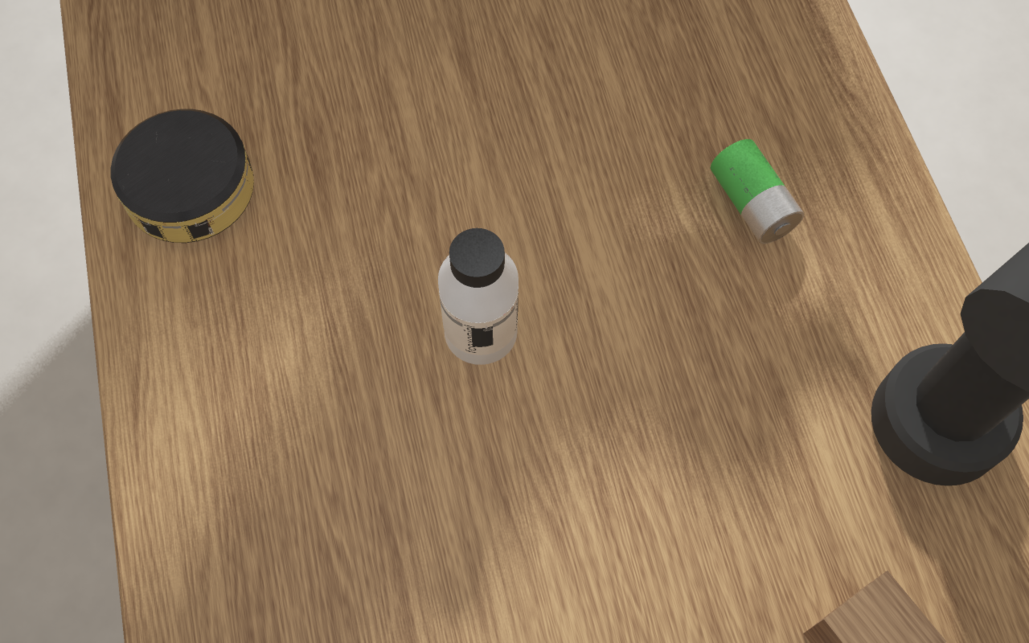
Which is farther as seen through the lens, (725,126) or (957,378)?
(725,126)

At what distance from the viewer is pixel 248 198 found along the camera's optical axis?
2.376 feet

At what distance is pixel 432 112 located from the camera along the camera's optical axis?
0.763 m

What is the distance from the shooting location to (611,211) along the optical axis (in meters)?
0.731

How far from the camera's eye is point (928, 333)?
27.37 inches

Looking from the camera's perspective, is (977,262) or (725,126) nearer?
(725,126)

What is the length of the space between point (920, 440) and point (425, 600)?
0.294 meters

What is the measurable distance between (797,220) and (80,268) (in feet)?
3.414

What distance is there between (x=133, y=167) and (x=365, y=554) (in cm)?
28.5

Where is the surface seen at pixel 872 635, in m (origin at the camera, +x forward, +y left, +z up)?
(0.574, -0.185, -0.162)

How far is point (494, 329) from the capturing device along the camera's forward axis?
2.104 ft

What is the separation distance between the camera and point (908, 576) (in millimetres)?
631

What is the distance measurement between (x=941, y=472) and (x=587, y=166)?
0.964 ft

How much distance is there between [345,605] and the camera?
2.042ft

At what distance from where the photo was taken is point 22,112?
5.055 feet

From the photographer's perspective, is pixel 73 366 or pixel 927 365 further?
pixel 73 366

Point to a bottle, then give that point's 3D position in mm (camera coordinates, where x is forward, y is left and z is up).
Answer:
[479, 297], at (612, 19, 13)

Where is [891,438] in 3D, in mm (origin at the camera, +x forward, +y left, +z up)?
(643, -218, -68)

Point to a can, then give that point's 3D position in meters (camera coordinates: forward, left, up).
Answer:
[182,175], at (0.699, 0.208, 0.092)
